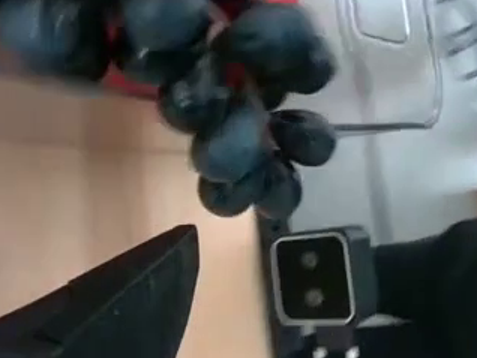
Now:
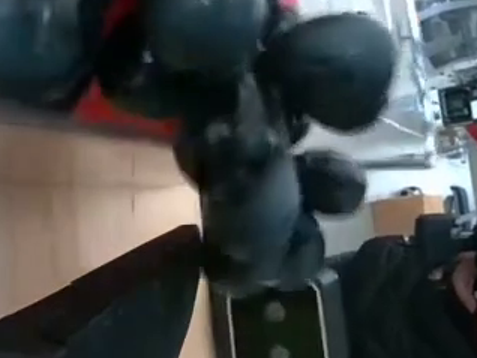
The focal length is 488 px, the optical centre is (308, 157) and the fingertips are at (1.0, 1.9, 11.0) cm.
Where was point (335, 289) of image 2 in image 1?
[362, 245]
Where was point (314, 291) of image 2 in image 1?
[340, 243]
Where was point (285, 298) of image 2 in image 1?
[318, 248]
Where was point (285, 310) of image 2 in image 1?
[318, 258]
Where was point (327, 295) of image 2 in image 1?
[353, 249]
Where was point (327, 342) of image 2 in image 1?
[353, 287]
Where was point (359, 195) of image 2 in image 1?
[332, 150]
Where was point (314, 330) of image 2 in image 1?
[341, 276]
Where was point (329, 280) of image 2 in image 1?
[357, 237]
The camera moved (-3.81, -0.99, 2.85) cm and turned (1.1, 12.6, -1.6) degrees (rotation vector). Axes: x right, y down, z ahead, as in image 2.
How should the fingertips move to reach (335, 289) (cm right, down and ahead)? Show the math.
Same point in image 1: (362, 245)
Lens distortion: small
Without the rotation = (362, 245) rotated by (-1.1, -12.6, 1.6) degrees = (252, 255)
Shift in x = 252 - 335 = -83 px
Pixels from centre = 252 - 308 = -56 px
Depth = (focal length · move right - pixels from centre · move ahead) / shift = (488 · (-3.81) - (-56) · 2.85) / (-83) = (-1859.28 - (-159.6)) / (-83) = -1699.68 / (-83) = 20.5 cm
Right of the camera = (x - centre x) · depth / focal length = (335 - 308) · 20.5 / 488 = 1.1 cm
Down from the camera = (y - centre y) · depth / focal length = (289 - 157) · 20.5 / 488 = 5.5 cm
From the fingertips = (right, down, depth) - fingertips = (1.1, 5.5, 20.5) - (1.0, 1.9, 11.0) = (0.1, 3.6, 9.5) cm
Would the fingertips close on that exact spot? no
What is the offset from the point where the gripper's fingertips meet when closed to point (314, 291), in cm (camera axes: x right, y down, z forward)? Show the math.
Same point in image 1: (340, 243)
Lens distortion: small
Without the rotation = (340, 243) rotated by (-1.1, -12.6, 1.6) degrees = (229, 253)
Shift in x = 229 - 314 = -85 px
Pixels from centre = 229 - 308 = -79 px
Depth = (focal length · move right - pixels from centre · move ahead) / shift = (488 · (-3.81) - (-79) · 2.85) / (-85) = (-1859.28 - (-225.15)) / (-85) = -1634.13 / (-85) = 19.2 cm
Right of the camera = (x - centre x) · depth / focal length = (314 - 308) · 19.2 / 488 = 0.2 cm
Down from the camera = (y - centre y) · depth / focal length = (291 - 157) · 19.2 / 488 = 5.3 cm
From the fingertips = (right, down, depth) - fingertips = (0.2, 5.3, 19.2) - (1.0, 1.9, 11.0) = (-0.8, 3.4, 8.2) cm
Would the fingertips close on that exact spot? no
